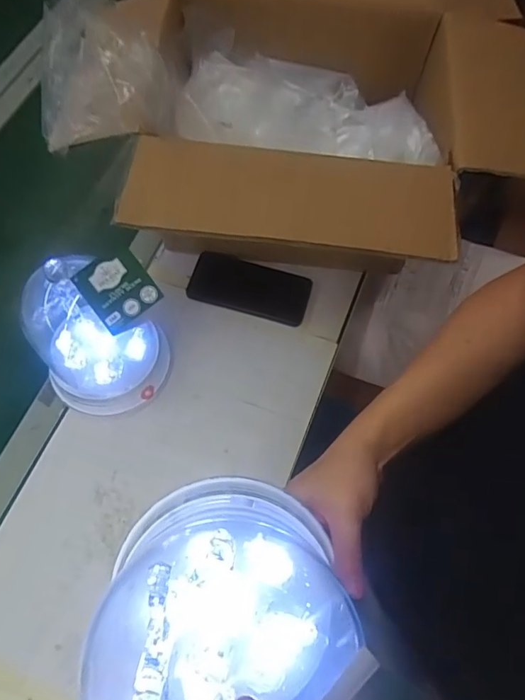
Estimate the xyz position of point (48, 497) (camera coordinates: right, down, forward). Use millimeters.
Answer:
(-254, 177, 569)

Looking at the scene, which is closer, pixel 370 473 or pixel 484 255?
pixel 370 473

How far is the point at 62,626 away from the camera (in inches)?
20.15

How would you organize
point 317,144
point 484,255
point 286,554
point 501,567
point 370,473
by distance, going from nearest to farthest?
point 286,554 < point 370,473 < point 501,567 < point 317,144 < point 484,255

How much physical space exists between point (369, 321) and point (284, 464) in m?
0.50

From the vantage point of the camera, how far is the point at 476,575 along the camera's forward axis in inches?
16.41

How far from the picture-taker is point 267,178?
590mm

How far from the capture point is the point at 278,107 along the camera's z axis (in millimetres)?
688

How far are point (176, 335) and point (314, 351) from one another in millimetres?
192

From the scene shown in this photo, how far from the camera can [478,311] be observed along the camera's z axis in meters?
0.42

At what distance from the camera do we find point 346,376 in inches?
42.36

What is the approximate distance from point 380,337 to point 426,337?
9.2 centimetres

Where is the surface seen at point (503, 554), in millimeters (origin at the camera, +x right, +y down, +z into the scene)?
(210, 180, 416)

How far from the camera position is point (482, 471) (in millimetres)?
432

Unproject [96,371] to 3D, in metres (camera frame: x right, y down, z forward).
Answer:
(-0.204, 0.028, 0.603)

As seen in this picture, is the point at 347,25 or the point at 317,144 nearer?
the point at 317,144

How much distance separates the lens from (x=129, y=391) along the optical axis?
611 millimetres

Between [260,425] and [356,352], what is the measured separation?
0.47 meters

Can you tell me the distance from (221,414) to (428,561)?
0.30 m

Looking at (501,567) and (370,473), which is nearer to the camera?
(370,473)

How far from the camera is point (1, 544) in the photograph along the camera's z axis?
0.53 meters

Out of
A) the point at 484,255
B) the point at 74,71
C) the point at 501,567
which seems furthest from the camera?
the point at 484,255

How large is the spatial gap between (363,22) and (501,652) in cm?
78.2
